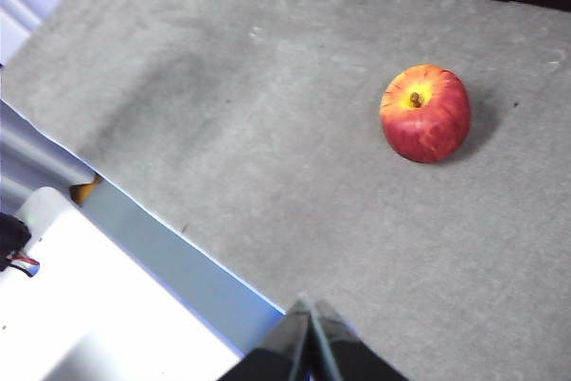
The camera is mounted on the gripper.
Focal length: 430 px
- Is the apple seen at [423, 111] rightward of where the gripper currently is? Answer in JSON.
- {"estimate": true}
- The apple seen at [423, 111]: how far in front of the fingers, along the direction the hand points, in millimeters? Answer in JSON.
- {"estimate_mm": 218}
